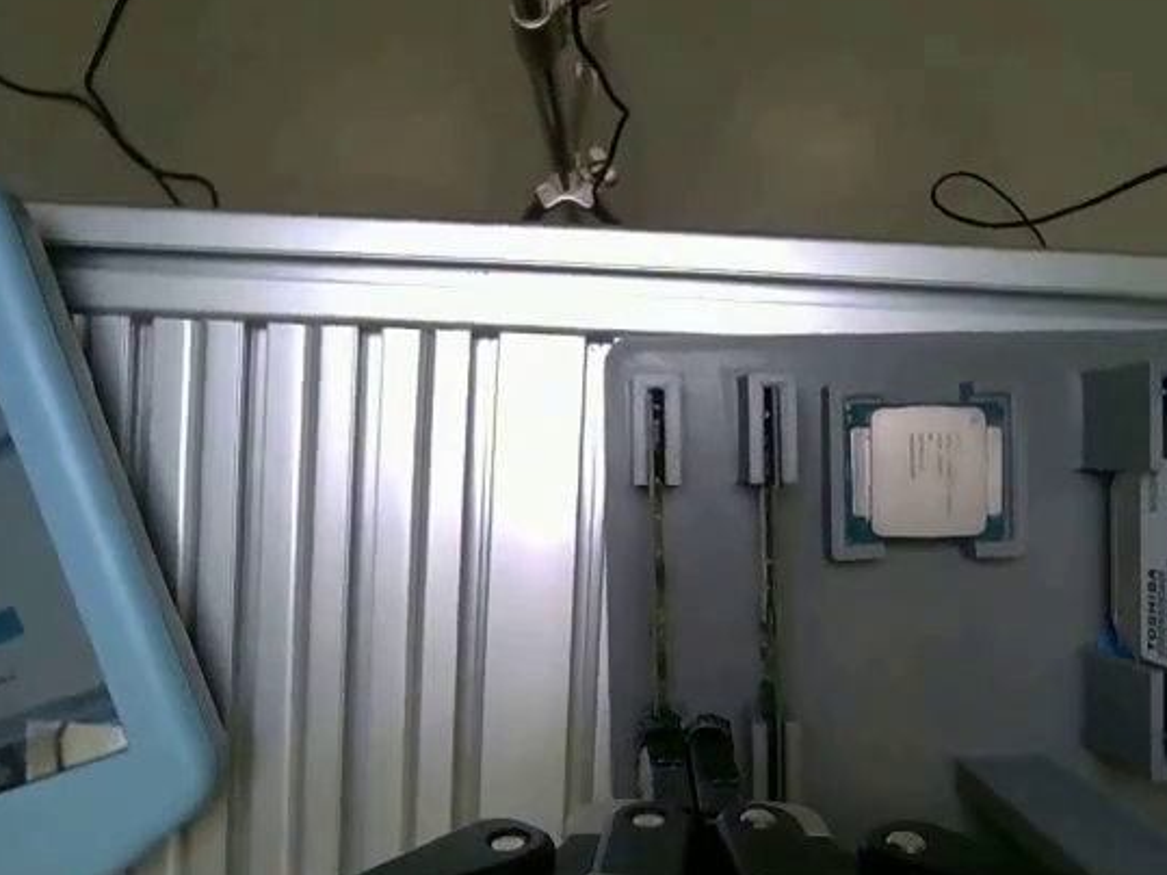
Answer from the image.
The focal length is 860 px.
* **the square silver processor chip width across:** 4.8 cm
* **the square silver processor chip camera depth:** 27.2 cm
